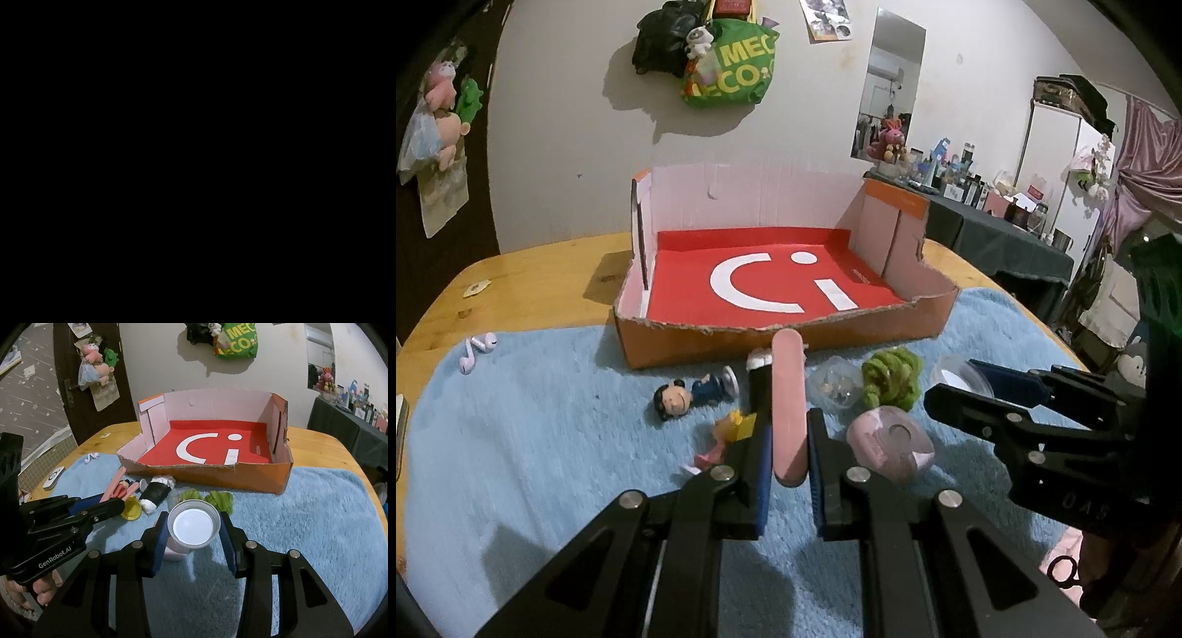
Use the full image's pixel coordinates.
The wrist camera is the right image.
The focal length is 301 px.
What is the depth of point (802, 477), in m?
0.100
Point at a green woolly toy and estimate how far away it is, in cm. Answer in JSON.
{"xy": [892, 378], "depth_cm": 17.2}
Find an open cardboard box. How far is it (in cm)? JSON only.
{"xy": [740, 342], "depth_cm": 18.7}
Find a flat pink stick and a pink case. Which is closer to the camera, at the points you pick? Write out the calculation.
Flat pink stick: pixel (788, 408), depth ≈ 11.0 cm
Pink case: pixel (890, 445), depth ≈ 14.6 cm
Comparison: 11.0 < 14.6
Closer: flat pink stick
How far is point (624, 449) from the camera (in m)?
0.145
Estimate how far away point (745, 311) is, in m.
0.256
